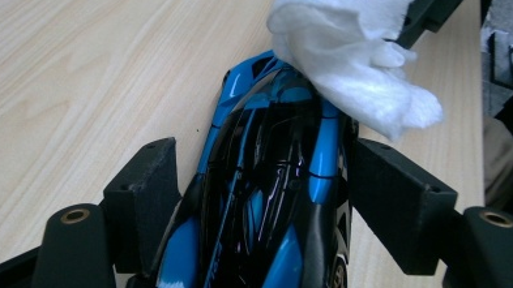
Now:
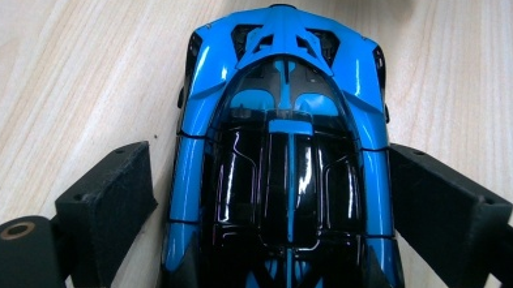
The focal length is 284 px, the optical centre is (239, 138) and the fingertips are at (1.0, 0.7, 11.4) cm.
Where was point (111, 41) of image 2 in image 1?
[173, 64]
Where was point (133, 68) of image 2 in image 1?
[187, 84]
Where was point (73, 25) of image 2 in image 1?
[148, 49]
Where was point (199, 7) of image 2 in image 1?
[236, 49]
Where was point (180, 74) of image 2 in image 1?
[218, 92]
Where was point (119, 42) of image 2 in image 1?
[179, 65]
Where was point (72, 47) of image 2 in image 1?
[146, 64]
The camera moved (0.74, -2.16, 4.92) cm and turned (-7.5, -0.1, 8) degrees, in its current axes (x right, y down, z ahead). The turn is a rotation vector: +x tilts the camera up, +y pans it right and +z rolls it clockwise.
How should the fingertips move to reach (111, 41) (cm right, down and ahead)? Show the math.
In image 1: (173, 64)
Lens distortion: small
Without the rotation = (173, 64) rotated by (7.5, 0.1, -8) degrees = (158, 33)
Disparity in x = 158 − 111 = 47 px
Pixels from centre = 158 − 239 = -81 px
Depth = (focal length × move right − pixels from centre × move ahead) ÷ disparity = (284 × 0.74 − (-81) × 4.92) ÷ 47 = (210.16 − (-398.52)) ÷ 47 = 608.68 ÷ 47 = 13.0 cm
Right of the camera = (x − centre x) × depth ÷ focal length = (111 − 239) × 13.0 ÷ 284 = -5.9 cm
Down from the camera = (y − centre y) × depth ÷ focal length = (41 − 138) × 13.0 ÷ 284 = -4.4 cm
Offset = (right, down, depth) − fingertips = (-5.9, -4.4, 13.0) − (1.0, 0.7, 11.4) = (-6.9, -5.1, 1.6) cm
Between the fingers? no
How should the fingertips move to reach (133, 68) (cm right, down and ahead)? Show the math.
In image 1: (187, 84)
Lens distortion: small
Without the rotation = (187, 84) rotated by (7.5, 0.1, -8) degrees = (176, 53)
Disparity in x = 176 − 133 = 43 px
Pixels from centre = 176 − 239 = -63 px
Depth = (focal length × move right − pixels from centre × move ahead) ÷ disparity = (284 × 0.74 − (-63) × 4.92) ÷ 43 = (210.16 − (-309.96)) ÷ 43 = 520.12 ÷ 43 = 12.1 cm
Right of the camera = (x − centre x) × depth ÷ focal length = (133 − 239) × 12.1 ÷ 284 = -4.5 cm
Down from the camera = (y − centre y) × depth ÷ focal length = (68 − 138) × 12.1 ÷ 284 = -3.0 cm
Offset = (right, down, depth) − fingertips = (-4.5, -3.0, 12.1) − (1.0, 0.7, 11.4) = (-5.5, -3.7, 0.7) cm
Between the fingers? no
